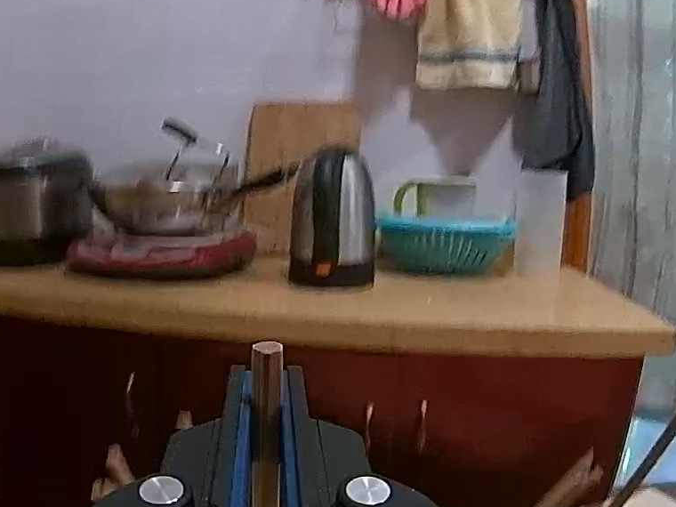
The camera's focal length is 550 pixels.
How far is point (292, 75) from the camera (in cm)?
125.1
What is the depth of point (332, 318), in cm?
71.6
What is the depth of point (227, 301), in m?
0.80
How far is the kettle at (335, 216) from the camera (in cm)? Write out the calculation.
True size ≈ 13.9 cm
Edge pixels: (291, 215), (375, 217)
Size in pixels = sqrt((375 - 291)^2 + (217 - 215)^2) = 84 px
Distance = focal length * true size / size in pixels = 550 * 13.9 / 84 = 91.0 cm
